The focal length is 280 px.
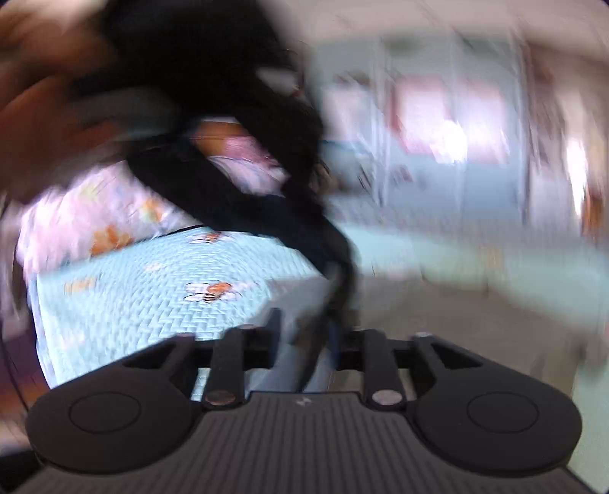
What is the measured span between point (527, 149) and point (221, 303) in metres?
2.445

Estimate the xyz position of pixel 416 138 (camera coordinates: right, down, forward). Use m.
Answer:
(0.930, -0.931, 2.162)

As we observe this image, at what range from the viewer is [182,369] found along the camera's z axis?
0.069m

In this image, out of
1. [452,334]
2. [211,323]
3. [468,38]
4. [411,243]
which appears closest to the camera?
[452,334]

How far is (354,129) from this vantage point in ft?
7.933

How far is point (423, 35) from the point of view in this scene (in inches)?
68.11

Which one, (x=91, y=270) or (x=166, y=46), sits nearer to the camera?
(x=166, y=46)

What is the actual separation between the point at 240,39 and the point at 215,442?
5.40 inches

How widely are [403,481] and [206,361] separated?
0.069 metres

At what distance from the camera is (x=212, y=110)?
0.379ft

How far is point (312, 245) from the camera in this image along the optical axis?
175 millimetres

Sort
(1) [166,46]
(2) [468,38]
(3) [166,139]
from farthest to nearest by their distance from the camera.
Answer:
(2) [468,38] → (3) [166,139] → (1) [166,46]

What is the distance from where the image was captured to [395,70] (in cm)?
200.2

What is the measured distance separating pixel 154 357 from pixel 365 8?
2863 millimetres

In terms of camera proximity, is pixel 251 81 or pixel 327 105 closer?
pixel 251 81

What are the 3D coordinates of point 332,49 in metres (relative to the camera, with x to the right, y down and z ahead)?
(0.238, -1.856, 2.176)

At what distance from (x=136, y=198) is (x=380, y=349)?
0.994 metres

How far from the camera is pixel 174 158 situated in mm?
151

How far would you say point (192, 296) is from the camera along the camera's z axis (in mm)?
482

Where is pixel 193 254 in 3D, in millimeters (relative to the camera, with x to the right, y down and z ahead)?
(-290, 16, 688)

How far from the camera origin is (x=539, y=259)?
1.332 feet

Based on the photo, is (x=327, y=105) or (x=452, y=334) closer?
(x=452, y=334)

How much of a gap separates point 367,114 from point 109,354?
2.533m
